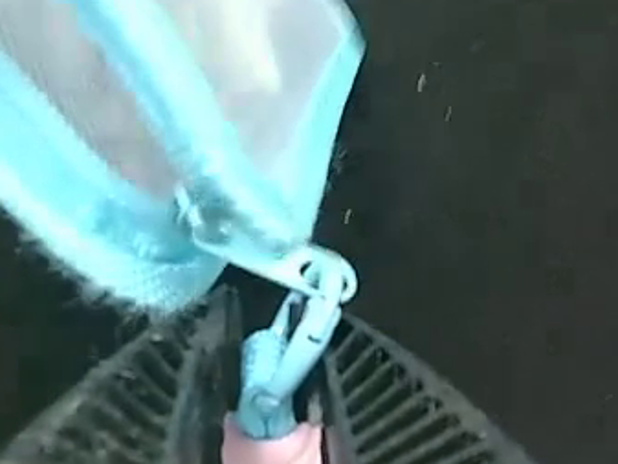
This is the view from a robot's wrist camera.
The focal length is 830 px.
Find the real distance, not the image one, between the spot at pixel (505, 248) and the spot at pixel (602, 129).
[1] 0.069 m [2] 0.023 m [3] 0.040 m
[1]
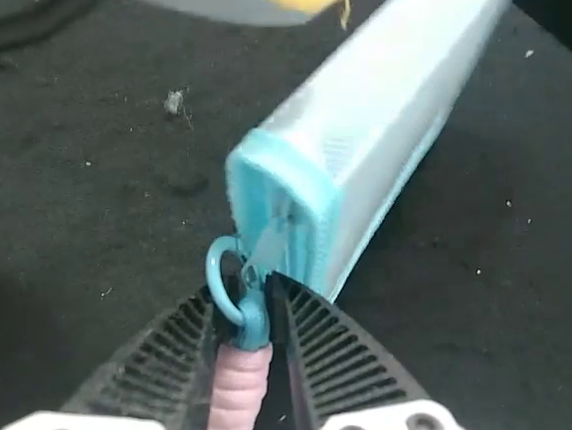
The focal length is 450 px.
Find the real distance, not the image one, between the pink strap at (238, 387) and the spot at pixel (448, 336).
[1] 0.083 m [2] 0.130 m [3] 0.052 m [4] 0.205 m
[2]
